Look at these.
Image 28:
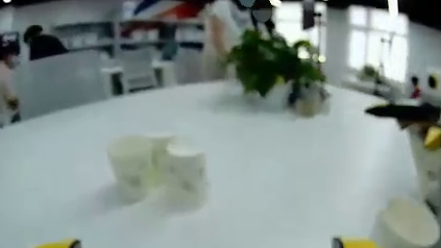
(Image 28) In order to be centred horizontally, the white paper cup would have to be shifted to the right.
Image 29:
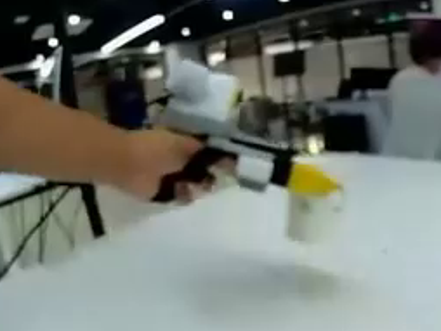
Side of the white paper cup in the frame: right.
